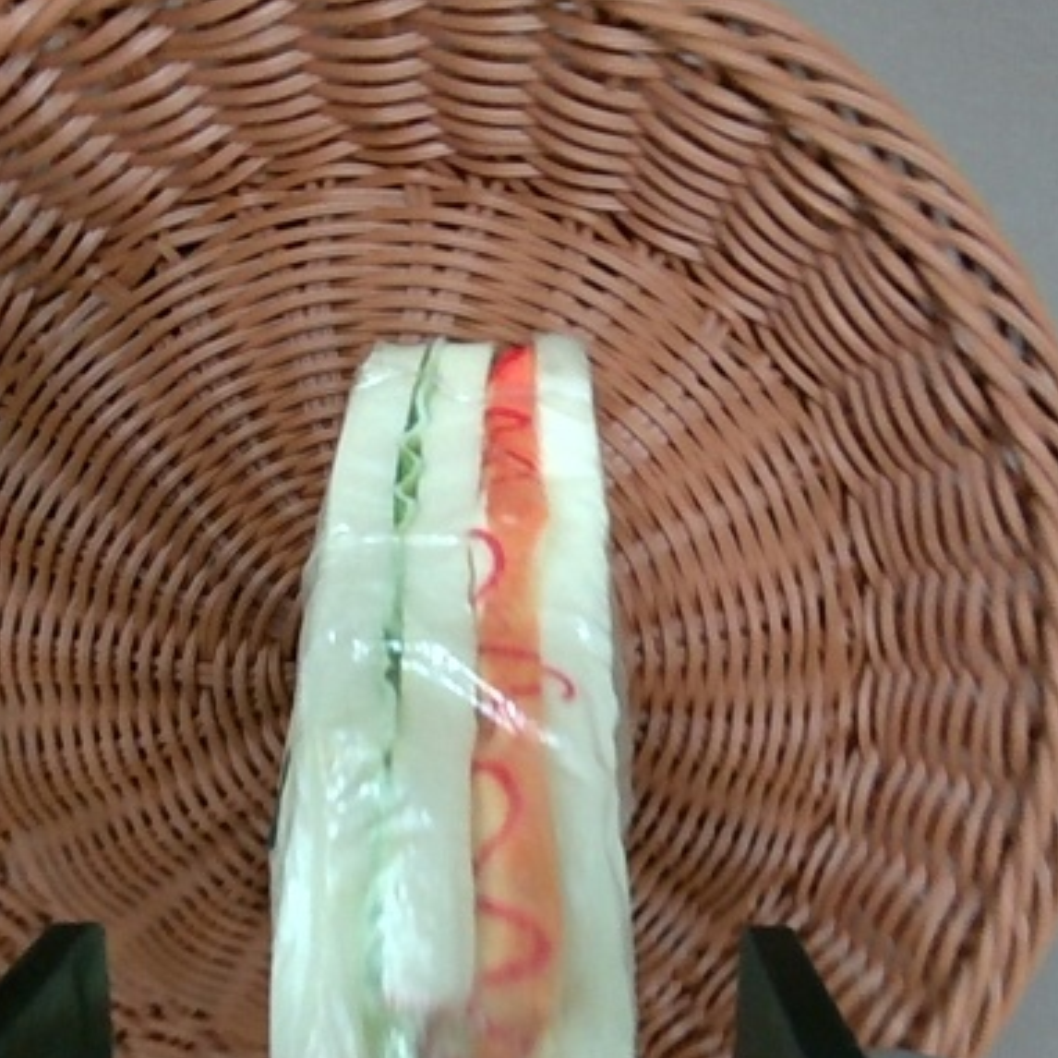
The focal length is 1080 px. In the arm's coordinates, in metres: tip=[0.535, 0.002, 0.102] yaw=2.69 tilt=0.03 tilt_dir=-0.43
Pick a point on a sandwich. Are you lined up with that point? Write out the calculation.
Sandwich: at (452, 765)
Where the gripper would land: (431, 942)
Error right in the picture ≈ 0.004 m
Error up in the picture ≈ 0.029 m
Picture right, in the arm's axes = (cos(yaw), sin(yaw)) = (cos(2.69), sin(2.69)) = (-0.900, 0.436)
Picture up, in the arm's axes = (-sin(yaw), cos(yaw)) = (-0.436, -0.900)
Move = error right · picture right + error up · picture up = 0.004 · (-0.900, 0.436) + 0.029 · (-0.436, -0.900) = (-0.016, -0.024) m
Target = tip + move = (0.535, 0.002) + (-0.016, -0.024) = (0.519, -0.022) m
Distance to move = √((-0.016)² + (-0.024)²) = 0.029 m
Lined up (within 0.02 m)? 0.029 ≥ 0.02, so no
